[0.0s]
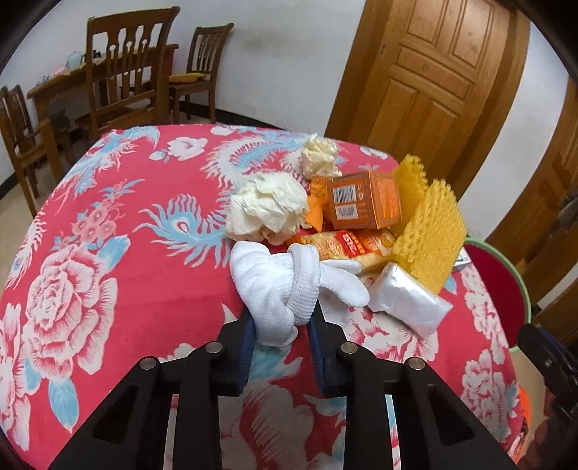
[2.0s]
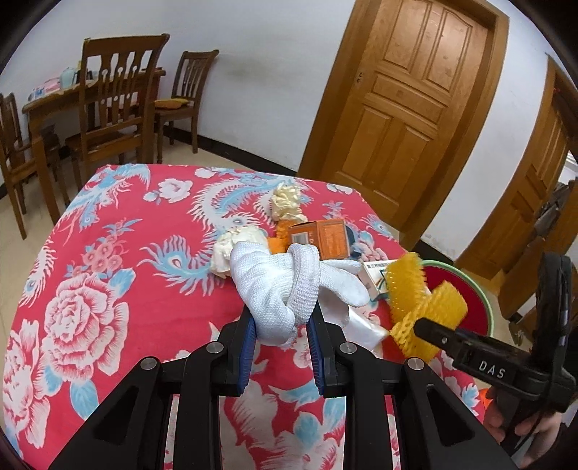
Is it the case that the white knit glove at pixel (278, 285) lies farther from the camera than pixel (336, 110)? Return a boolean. False
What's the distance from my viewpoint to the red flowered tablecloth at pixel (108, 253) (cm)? 19.9 cm
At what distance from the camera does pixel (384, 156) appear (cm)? 137.1 cm
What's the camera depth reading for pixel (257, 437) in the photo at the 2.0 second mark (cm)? 12.3 cm
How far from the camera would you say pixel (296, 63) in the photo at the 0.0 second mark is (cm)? 109.1 cm
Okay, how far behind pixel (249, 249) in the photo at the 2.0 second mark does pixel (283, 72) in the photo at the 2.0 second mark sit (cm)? 103.3 cm
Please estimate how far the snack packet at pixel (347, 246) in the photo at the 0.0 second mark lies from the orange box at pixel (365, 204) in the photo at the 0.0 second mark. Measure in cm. 3.5 cm
